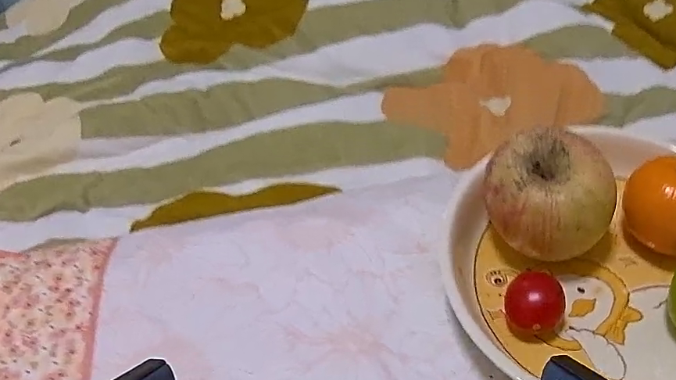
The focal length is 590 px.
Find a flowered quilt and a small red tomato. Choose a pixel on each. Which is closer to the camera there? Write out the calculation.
Flowered quilt: pixel (282, 75), depth ≈ 79.8 cm
Small red tomato: pixel (534, 301), depth ≈ 27.8 cm
Depths: 27.8 < 79.8
Answer: small red tomato
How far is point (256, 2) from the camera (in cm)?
87.8
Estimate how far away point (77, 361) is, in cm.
31.6
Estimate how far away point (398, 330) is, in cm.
30.9
